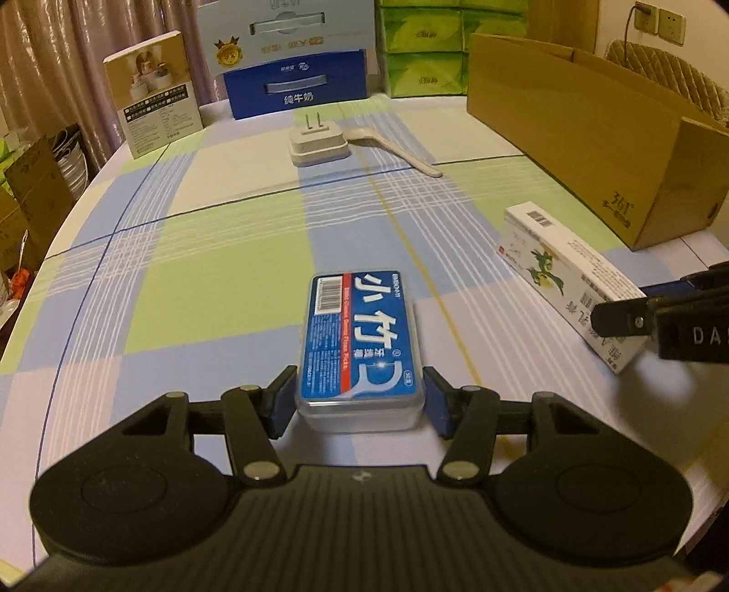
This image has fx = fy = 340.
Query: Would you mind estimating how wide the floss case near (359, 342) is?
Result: 50 millimeters
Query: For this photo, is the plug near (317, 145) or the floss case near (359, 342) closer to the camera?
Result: the floss case
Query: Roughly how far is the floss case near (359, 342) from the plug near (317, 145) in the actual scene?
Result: 262 millimeters
